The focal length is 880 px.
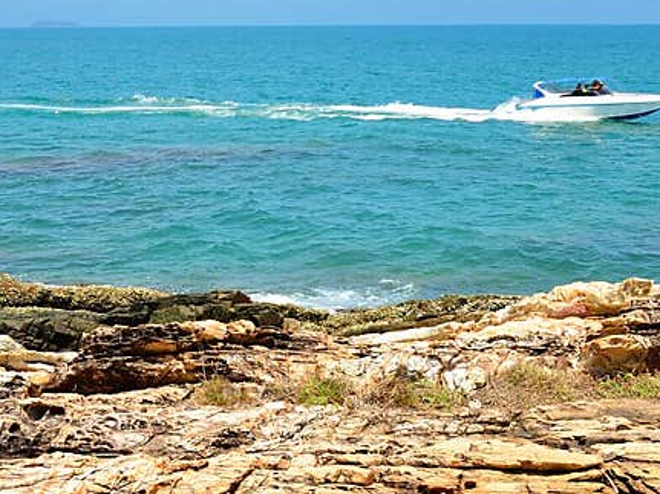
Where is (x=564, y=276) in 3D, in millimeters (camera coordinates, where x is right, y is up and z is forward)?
(7130, -884, 26321)

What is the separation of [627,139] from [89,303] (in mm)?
40668

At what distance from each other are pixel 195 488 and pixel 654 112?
60.9m

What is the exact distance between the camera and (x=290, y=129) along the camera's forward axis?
59247mm

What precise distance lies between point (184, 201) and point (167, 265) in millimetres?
9009

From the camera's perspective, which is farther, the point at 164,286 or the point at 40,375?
the point at 164,286

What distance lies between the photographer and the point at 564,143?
52380mm

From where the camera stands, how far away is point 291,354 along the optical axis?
1378 cm

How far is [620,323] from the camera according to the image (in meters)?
13.8

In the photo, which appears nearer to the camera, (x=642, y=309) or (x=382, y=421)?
(x=382, y=421)

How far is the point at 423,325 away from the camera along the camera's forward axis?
17566mm

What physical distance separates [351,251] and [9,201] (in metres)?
16.1

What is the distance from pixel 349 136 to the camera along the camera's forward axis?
5555 cm

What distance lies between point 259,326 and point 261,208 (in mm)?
20848

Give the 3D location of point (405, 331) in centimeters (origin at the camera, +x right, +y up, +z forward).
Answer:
(147, -164, 1703)

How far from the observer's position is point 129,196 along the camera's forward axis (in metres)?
38.7

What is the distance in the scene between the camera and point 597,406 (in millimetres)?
11484

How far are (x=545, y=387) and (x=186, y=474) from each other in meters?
5.57

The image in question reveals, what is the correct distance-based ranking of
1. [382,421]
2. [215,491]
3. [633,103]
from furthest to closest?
[633,103] → [382,421] → [215,491]

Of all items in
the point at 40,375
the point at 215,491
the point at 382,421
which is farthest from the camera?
the point at 40,375

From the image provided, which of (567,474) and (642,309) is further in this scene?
(642,309)

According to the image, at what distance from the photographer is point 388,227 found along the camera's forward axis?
32.6 m

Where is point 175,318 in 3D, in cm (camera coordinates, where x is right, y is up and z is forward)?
(-284, -134, 1646)
